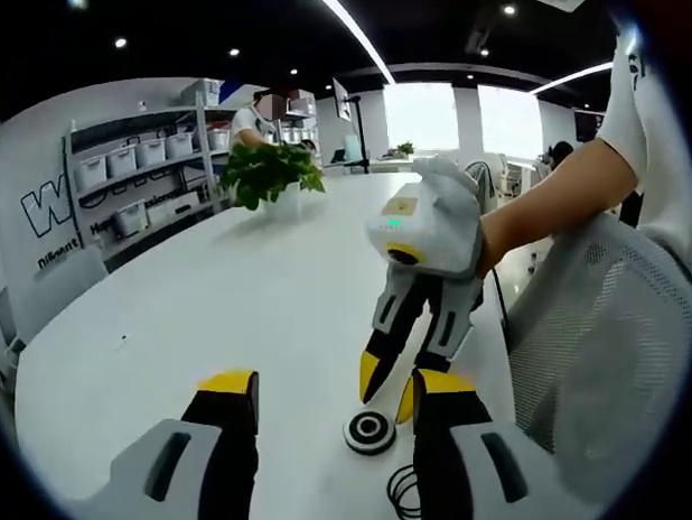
farther object (the spot at (250, 235) | the spot at (546, 327)): spot at (250, 235)
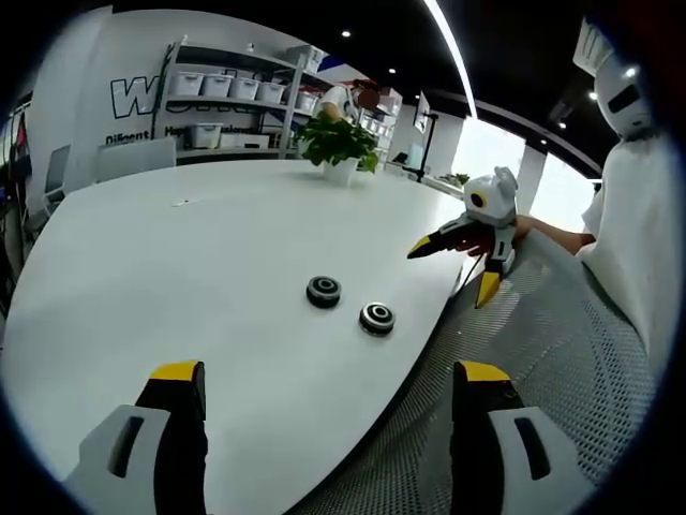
farther object (the spot at (366, 380) | the spot at (415, 165)): spot at (415, 165)
